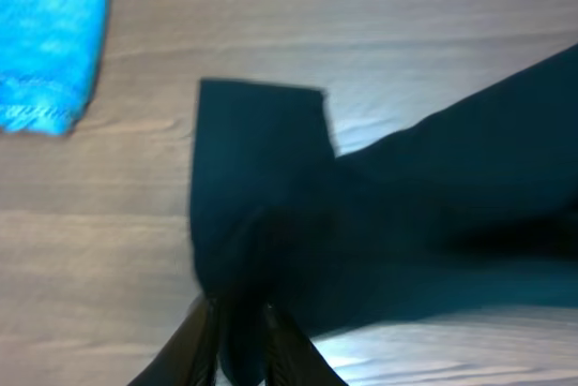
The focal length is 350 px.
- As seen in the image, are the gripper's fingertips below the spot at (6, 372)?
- No.
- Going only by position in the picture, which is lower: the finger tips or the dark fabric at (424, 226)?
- The finger tips are lower in the picture.
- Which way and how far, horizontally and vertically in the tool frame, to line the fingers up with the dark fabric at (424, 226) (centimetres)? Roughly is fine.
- Move the gripper 21 centimetres right and 13 centimetres down.
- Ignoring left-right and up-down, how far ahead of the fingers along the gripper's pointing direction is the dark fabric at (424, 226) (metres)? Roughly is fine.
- 0.27 metres from the fingertips.
